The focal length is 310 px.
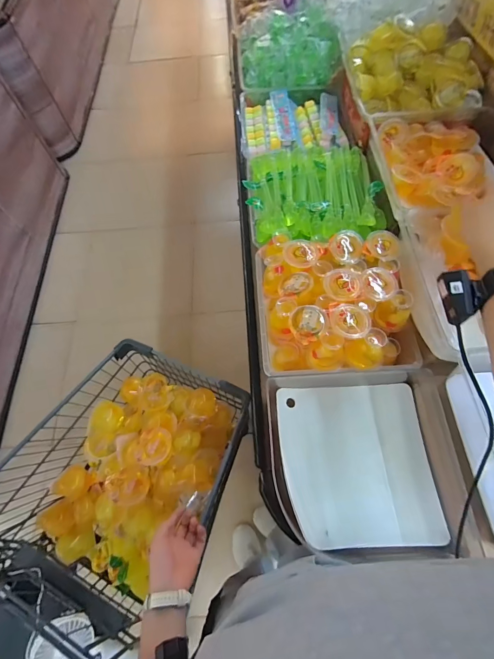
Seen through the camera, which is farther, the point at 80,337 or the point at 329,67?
the point at 80,337

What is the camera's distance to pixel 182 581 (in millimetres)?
423

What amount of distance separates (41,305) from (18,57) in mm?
1331

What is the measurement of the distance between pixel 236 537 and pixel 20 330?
1365mm

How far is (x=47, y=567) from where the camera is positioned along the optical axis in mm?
628

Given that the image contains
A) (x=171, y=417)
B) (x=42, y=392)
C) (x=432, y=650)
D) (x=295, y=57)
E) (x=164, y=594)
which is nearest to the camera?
(x=432, y=650)

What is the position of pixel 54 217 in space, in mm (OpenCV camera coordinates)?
(-1154, -671, 1860)

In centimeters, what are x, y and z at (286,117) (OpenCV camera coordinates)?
(11.3, -60.5, 88.9)

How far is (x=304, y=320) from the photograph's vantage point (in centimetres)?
54.9

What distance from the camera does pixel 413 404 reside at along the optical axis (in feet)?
2.01

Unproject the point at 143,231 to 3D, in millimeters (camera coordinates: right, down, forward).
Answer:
(-624, -590, 1877)

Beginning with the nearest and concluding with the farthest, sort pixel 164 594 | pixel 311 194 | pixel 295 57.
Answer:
pixel 164 594, pixel 311 194, pixel 295 57

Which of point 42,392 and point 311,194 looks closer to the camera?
point 311,194

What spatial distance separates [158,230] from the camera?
6.170ft

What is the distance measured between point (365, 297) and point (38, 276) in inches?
68.58

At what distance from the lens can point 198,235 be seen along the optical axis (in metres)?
1.83

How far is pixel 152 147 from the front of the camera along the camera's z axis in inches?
86.29

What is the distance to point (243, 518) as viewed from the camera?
48.42 inches

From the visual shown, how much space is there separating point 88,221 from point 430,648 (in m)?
2.20

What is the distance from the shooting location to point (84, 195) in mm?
2008

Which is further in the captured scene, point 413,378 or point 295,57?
point 295,57

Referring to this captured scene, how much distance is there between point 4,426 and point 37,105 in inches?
70.37

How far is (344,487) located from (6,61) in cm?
239.1
